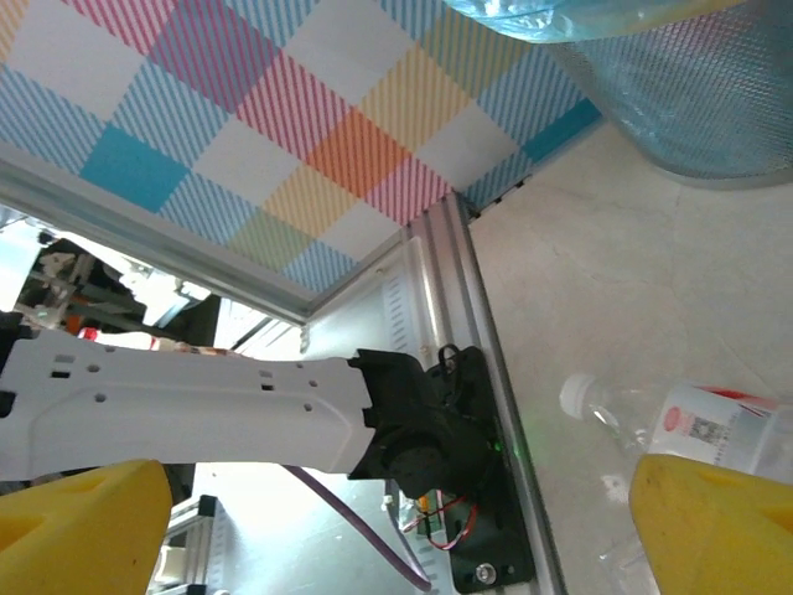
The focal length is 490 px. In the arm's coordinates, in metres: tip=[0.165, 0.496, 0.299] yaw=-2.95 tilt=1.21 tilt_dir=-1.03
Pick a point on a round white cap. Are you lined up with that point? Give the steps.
Round white cap: at (571, 397)
Where the gripper would land if lowered vertically: (754, 580)
Gap right in the image ~ -0.057 m
Gap up in the image ~ 0.109 m
Image right, in the arm's axes = (cos(yaw), sin(yaw)) = (cos(-2.95), sin(-2.95)) = (-0.982, -0.190)
Image up, in the arm's axes = (-sin(yaw), cos(yaw)) = (0.190, -0.982)
Move = gap right * image right + gap up * image up = -0.057 * (-0.982, -0.190) + 0.109 * (0.190, -0.982) = (0.077, -0.096) m
Goal = tip + move = (0.165, 0.496) + (0.077, -0.096) = (0.242, 0.400) m
Distance to move = sqrt(0.077**2 + (-0.096)**2) = 0.123 m
Lined up (within 0.02 m)? 0.123 >= 0.02, so no
